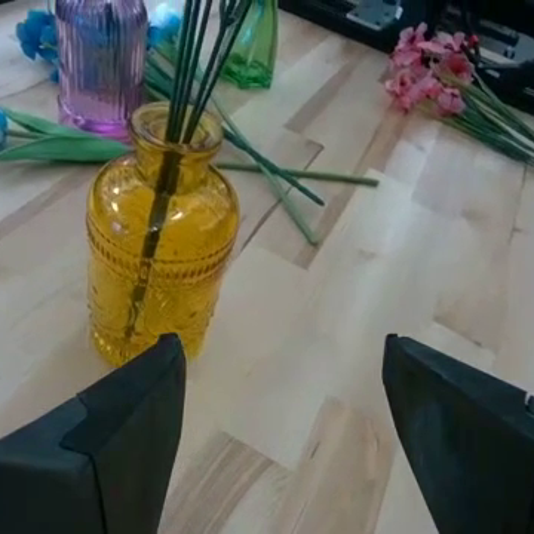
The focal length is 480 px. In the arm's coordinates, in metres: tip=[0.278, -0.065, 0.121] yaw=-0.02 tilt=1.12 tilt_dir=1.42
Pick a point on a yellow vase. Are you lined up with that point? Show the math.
Yellow vase: at (157, 236)
Spot straight below the gripper: (186, 523)
Error right in the picture ≈ -0.034 m
Error up in the picture ≈ 0.078 m
Picture right, in the arm's axes = (cos(yaw), sin(yaw)) = (cos(-0.02), sin(-0.02)) = (1.000, -0.020)
Picture up, in the arm's axes = (-sin(yaw), cos(yaw)) = (0.020, 1.000)
Move = error right * picture right + error up * picture up = -0.034 * (1.000, -0.020) + 0.078 * (0.020, 1.000) = (-0.032, 0.079) m
New position = tip + move = (0.278, -0.065) + (-0.032, 0.079) = (0.246, 0.014) m
Distance to move = sqrt((-0.032)^2 + 0.079^2) = 0.085 m
Lined up (within 0.02 m)? 0.085 >= 0.02, so no
